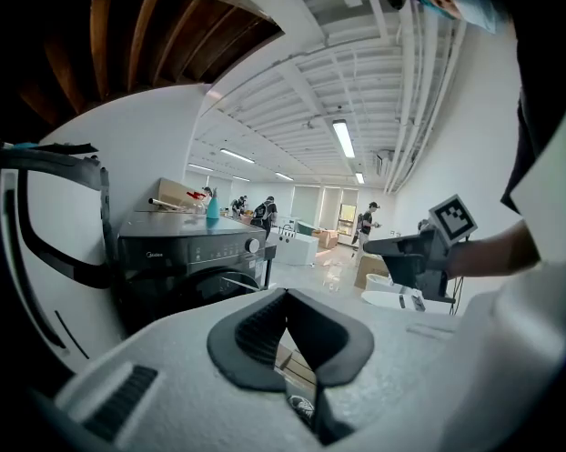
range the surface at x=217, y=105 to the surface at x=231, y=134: 1.12 m
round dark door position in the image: x=206, y=287
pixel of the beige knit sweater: Beige knit sweater not found
